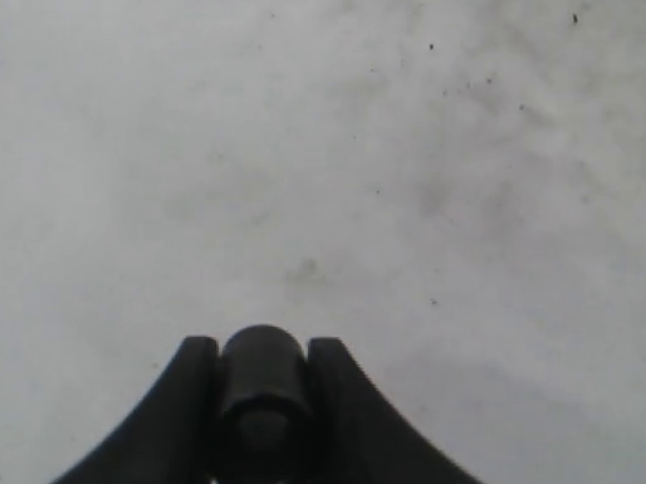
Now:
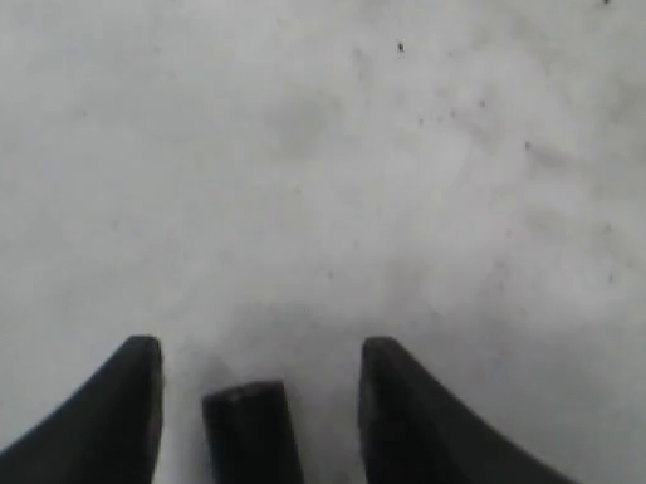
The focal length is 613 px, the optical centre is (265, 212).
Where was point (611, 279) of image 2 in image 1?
[584, 194]
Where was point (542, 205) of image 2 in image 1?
[532, 146]
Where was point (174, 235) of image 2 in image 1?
[260, 161]
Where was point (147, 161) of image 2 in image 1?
[245, 114]
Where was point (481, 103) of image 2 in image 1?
[489, 82]
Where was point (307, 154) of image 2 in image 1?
[361, 111]
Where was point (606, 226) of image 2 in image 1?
[580, 160]
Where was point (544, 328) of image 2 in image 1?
[535, 226]
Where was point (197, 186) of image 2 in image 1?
[280, 130]
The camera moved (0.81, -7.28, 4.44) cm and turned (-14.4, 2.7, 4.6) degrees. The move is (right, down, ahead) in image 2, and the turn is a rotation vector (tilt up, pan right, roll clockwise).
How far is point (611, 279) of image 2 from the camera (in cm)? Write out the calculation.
Match in image 1: (584, 194)
Lens distortion: small
Without the rotation = (584, 194) rotated by (14.4, -2.7, -4.6) degrees = (553, 12)
Shift in y = 12 - 279 = -267 px
Pixels from centre = 12 - 212 = -200 px
Depth = (focal length × move down - pixels from centre × move ahead) / shift = (613 × (-7.28) - (-200) × 4.44) / (-267) = (-4462.64 - (-888)) / (-267) = -3574.64 / (-267) = 13.4 cm
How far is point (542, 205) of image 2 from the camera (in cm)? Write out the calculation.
Match in image 1: (532, 146)
Lens distortion: small
Without the rotation = (532, 146) rotated by (14.4, -2.7, -4.6) degrees = (502, -36)
Shift in y = -36 - 205 = -241 px
Pixels from centre = -36 - 212 = -248 px
Depth = (focal length × move down - pixels from centre × move ahead) / shift = (613 × (-7.28) - (-248) × 4.44) / (-241) = (-4462.64 - (-1101.12)) / (-241) = -3361.52 / (-241) = 13.9 cm
